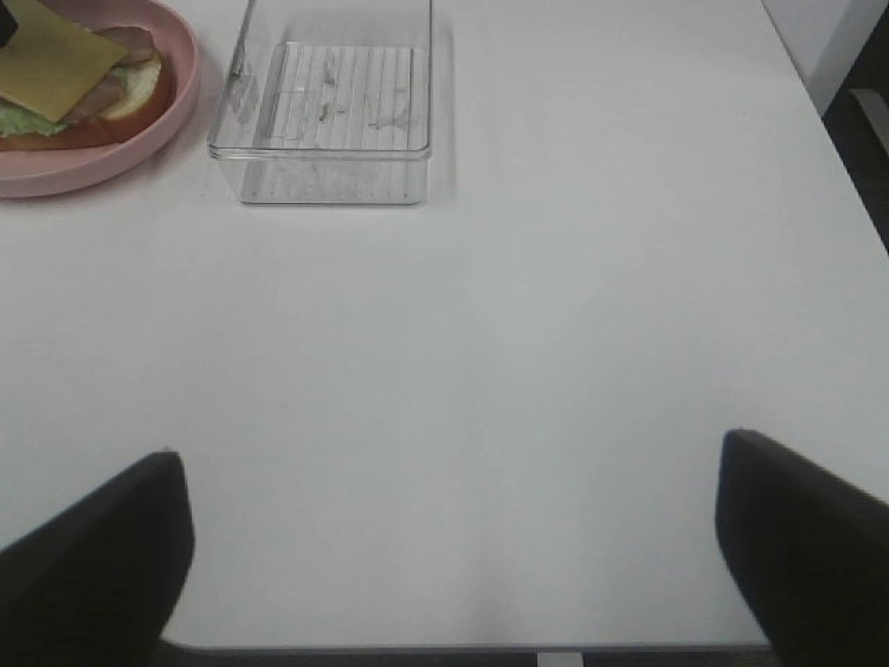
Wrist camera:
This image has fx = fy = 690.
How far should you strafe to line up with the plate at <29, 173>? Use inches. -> 10.2 inches left
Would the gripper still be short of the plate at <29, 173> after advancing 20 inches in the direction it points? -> no
